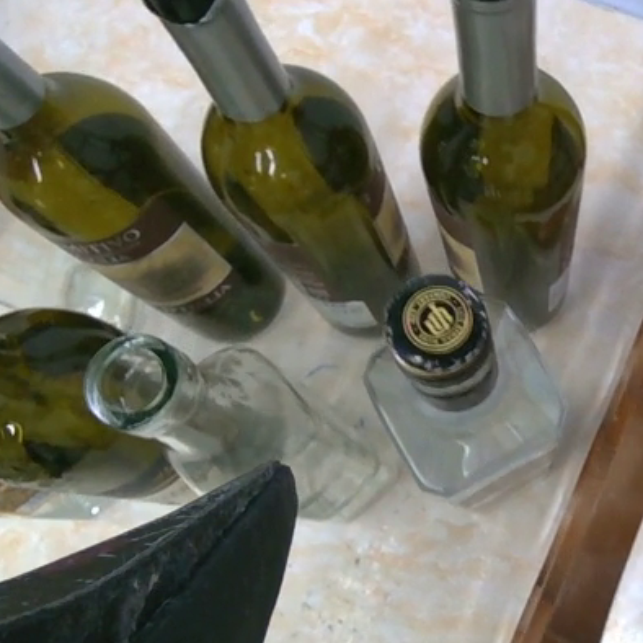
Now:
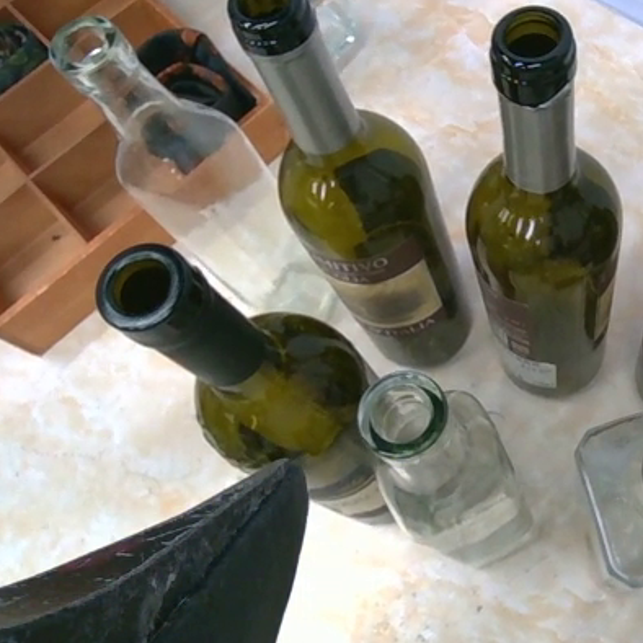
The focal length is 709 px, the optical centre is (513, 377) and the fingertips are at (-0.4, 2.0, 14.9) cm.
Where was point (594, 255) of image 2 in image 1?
[347, 176]
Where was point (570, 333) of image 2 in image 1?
[364, 265]
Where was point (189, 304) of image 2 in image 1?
out of view
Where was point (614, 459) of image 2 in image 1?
[399, 376]
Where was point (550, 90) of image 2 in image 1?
[204, 0]
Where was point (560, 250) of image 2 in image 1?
[309, 178]
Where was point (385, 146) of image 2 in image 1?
[104, 109]
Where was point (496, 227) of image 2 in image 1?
[236, 169]
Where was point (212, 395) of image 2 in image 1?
out of view
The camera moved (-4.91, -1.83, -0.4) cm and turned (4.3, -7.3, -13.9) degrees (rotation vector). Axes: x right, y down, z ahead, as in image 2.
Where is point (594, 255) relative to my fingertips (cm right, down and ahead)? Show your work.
Same point in image 1: (347, 176)
Lens distortion: small
Without the rotation = (347, 176) rotated by (-4.3, 7.3, 13.9) degrees = (486, 213)
Shift in x = 486 - 594 = -108 px
Pixels from centre = 486 - 513 = -27 px
Depth = (focal length * move right - pixels from centre * move ahead) / shift = (709 * (-4.91) - (-27) * (-0.4)) / (-108) = (-3481.19 - 10.8) / (-108) = -3491.99 / (-108) = 32.3 cm
Right of the camera = (x - centre x) * depth / focal length = (594 - 513) * 32.3 / 709 = 3.7 cm
Down from the camera = (y - centre y) * depth / focal length = (255 - 377) * 32.3 / 709 = -5.6 cm
Offset = (right, down, depth) - fingertips = (3.7, -5.6, 32.3) - (-0.4, 2.0, 14.9) = (4.1, -7.6, 17.4) cm
Between the fingers? no
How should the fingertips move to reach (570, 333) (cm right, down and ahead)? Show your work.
Same point in image 1: (364, 265)
Lens distortion: small
Without the rotation = (364, 265) rotated by (-4.3, 7.3, 13.9) degrees = (480, 299)
Shift in x = 480 - 570 = -90 px
Pixels from centre = 480 - 513 = -33 px
Depth = (focal length * move right - pixels from centre * move ahead) / shift = (709 * (-4.91) - (-33) * (-0.4)) / (-90) = (-3481.19 - 13.2) / (-90) = -3494.39 / (-90) = 38.8 cm
Right of the camera = (x - centre x) * depth / focal length = (570 - 513) * 38.8 / 709 = 3.1 cm
Down from the camera = (y - centre y) * depth / focal length = (333 - 377) * 38.8 / 709 = -2.4 cm
Offset = (right, down, depth) - fingertips = (3.1, -2.4, 38.8) - (-0.4, 2.0, 14.9) = (3.5, -4.4, 23.9) cm
Between the fingers? no
